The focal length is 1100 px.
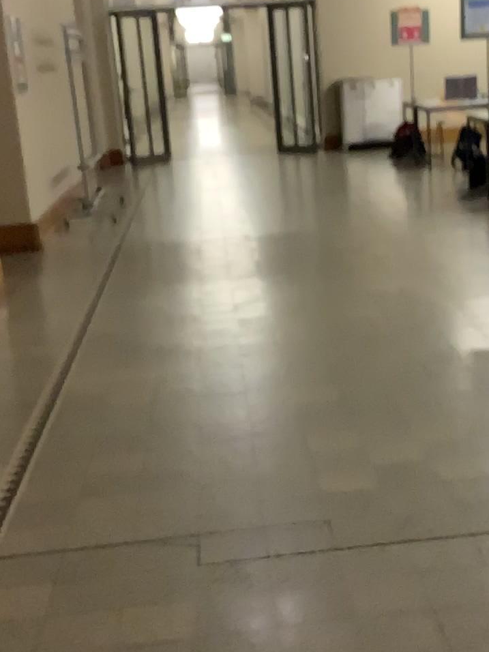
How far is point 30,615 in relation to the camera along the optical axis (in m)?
2.92

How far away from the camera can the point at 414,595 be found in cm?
280

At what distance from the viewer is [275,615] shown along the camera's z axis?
9.13ft

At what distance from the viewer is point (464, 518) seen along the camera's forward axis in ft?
10.5

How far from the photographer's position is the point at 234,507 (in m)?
3.45

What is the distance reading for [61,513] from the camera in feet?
11.6
